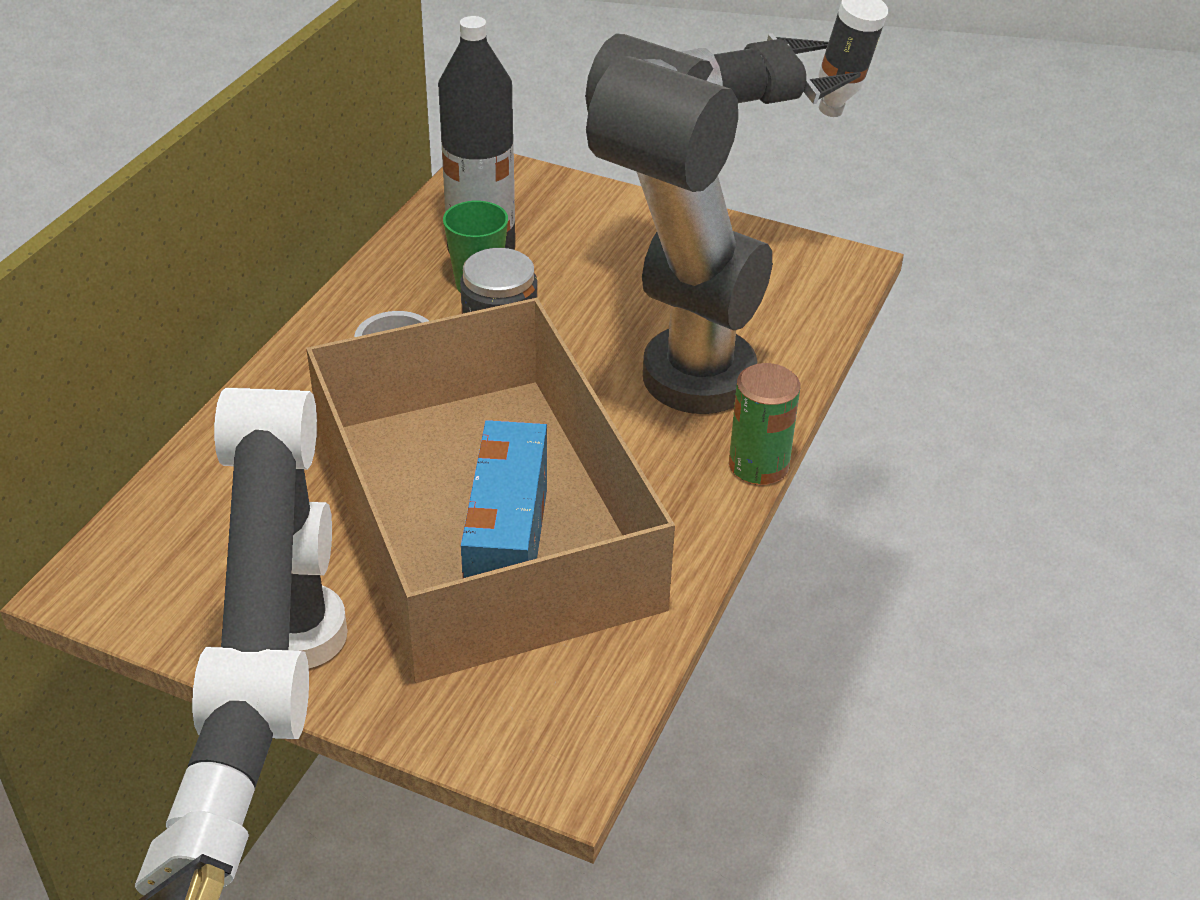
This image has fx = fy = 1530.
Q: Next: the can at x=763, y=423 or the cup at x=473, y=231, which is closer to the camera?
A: can
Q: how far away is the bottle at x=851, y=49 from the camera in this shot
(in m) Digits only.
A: 1.75
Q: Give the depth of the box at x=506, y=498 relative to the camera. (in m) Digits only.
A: 1.49
